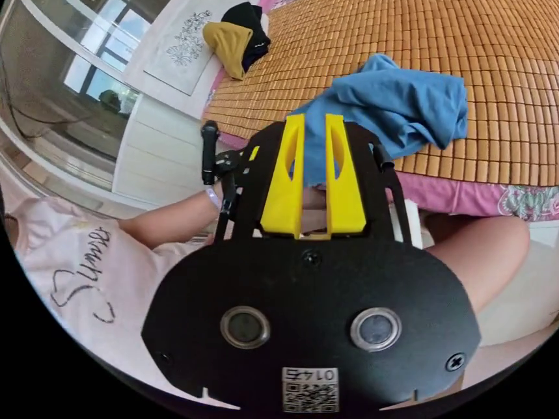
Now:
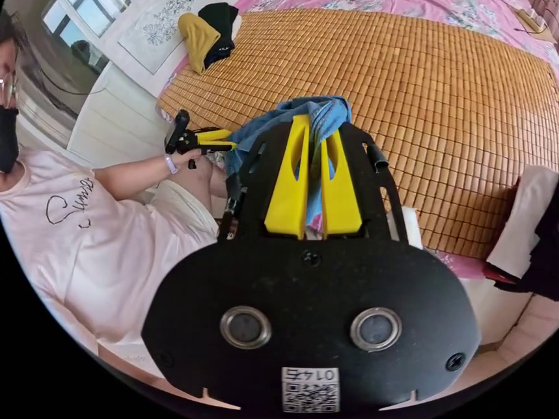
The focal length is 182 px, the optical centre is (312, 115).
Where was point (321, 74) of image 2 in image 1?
[384, 31]
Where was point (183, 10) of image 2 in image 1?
[204, 25]
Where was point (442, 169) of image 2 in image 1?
[553, 91]
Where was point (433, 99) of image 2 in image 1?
[510, 24]
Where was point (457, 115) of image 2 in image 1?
[538, 35]
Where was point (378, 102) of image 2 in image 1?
[462, 39]
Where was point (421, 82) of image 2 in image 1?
[491, 12]
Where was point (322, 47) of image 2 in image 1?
[371, 9]
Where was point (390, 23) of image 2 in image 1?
out of view
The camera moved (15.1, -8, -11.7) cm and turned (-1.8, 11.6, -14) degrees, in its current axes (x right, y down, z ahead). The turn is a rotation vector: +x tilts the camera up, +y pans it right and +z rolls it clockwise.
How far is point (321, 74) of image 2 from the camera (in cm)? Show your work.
Same point in image 1: (384, 31)
Lens distortion: too large to triangulate
Depth ≈ 67.5 cm
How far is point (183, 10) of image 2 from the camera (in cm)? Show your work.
Same point in image 1: (204, 25)
Lens distortion: too large to triangulate
Depth ≈ 95.3 cm
